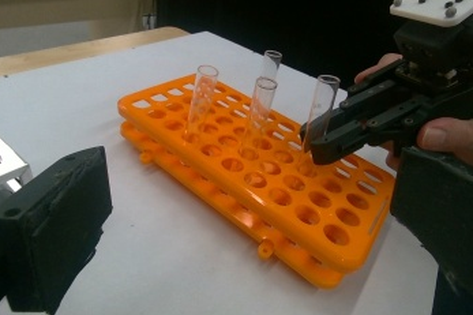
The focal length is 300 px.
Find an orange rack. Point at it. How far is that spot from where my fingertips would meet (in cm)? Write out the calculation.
Where the fingertips would meet: at (245, 157), depth ≈ 11.2 cm
Orange rack: at (312, 217), depth ≈ 21.2 cm
Forward = object depth − fingertip depth = 21.2 − 11.2 = 10.0 cm
Right of the fingertips ≈ 5.7 cm
Down from the fingertips ≈ 4.4 cm
Distance = √(forward² + right² + down²) = √(10.0² + 5.7² + 4.4²) = 12.3 cm
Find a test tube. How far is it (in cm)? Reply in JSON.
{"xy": [206, 74], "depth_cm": 20.7}
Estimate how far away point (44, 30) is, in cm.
196.5
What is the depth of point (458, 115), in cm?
20.5
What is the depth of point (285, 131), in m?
0.29
